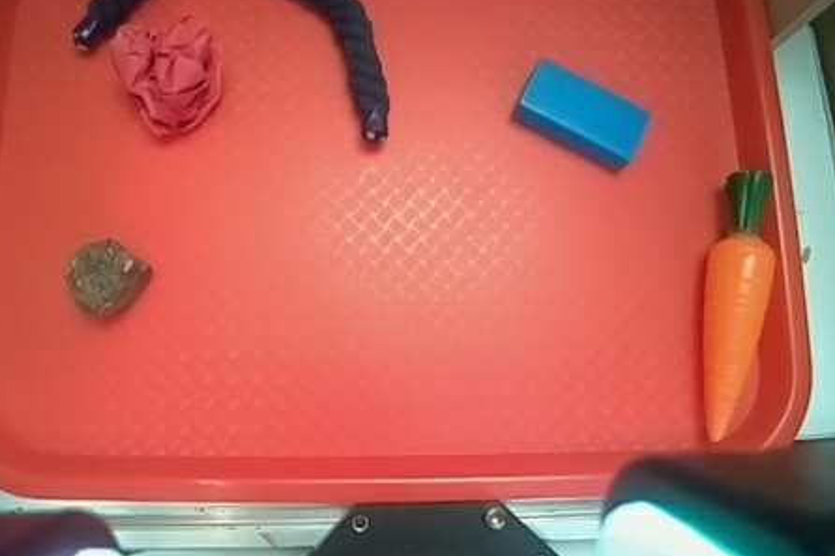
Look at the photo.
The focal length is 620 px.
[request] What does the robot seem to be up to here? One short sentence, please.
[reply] It seems to be getting ready to pick up one of the assorted objects on the red tray.
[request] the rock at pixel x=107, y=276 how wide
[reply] 1.3 in
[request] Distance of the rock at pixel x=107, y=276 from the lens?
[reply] 10.7 in
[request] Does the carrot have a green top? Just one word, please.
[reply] Yes
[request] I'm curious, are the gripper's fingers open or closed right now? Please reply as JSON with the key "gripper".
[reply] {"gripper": "open"}
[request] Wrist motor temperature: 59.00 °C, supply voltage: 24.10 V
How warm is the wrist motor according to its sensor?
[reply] 59.00 °C
